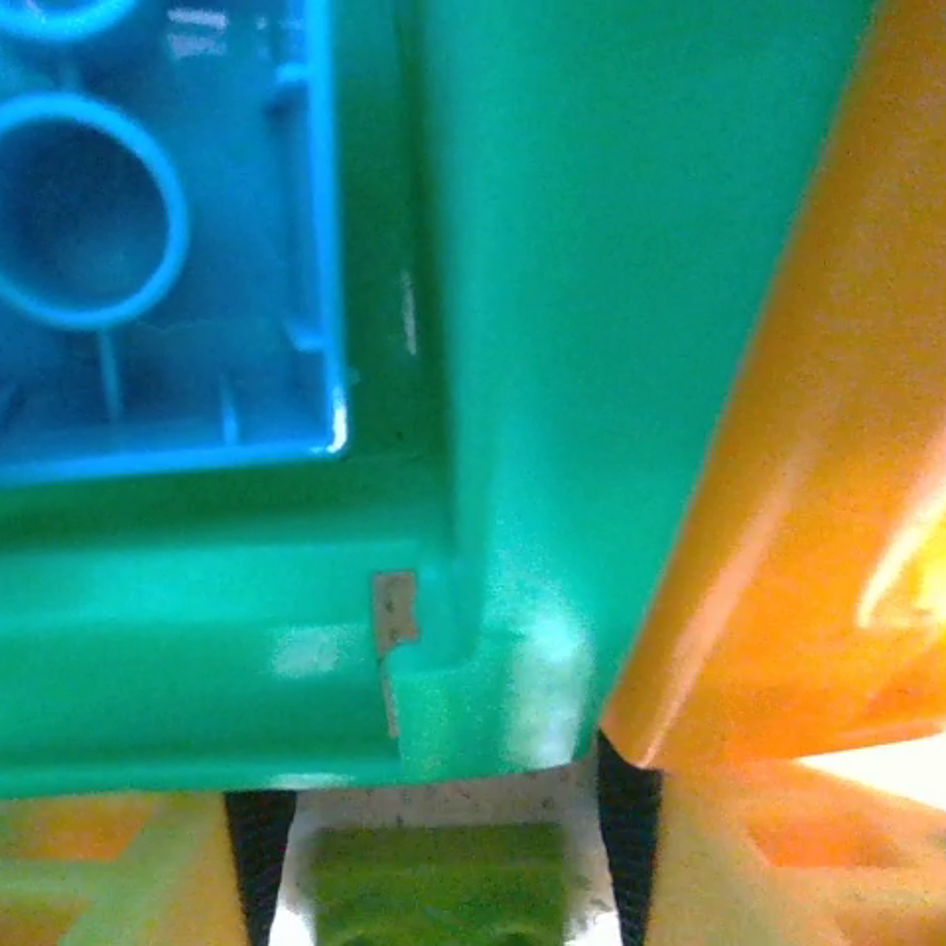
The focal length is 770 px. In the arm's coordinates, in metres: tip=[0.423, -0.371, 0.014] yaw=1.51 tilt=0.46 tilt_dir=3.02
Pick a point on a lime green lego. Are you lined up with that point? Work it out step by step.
Lime green lego: pixel (432, 883)
Spot straight below the gripper: (445, 753)
Offset right in the picture ~ -0.002 m
Offset up in the picture ~ -0.015 m
Picture right, in the arm's axes = (cos(yaw), sin(yaw)) = (cos(1.51), sin(1.51)) = (0.061, 0.998)
Picture up, in the arm's axes = (-sin(yaw), cos(yaw)) = (-0.998, 0.061)
Move = offset right * picture right + offset up * picture up = -0.002 * (0.061, 0.998) + (-0.015) * (-0.998, 0.061) = (0.015, -0.003) m
Goal = tip + move = (0.423, -0.371) + (0.015, -0.003) = (0.438, -0.374) m
Distance to move = sqrt(0.015**2 + (-0.003)**2) = 0.015 m
Lined up (within 0.02 m)? 0.015 < 0.02, so yes
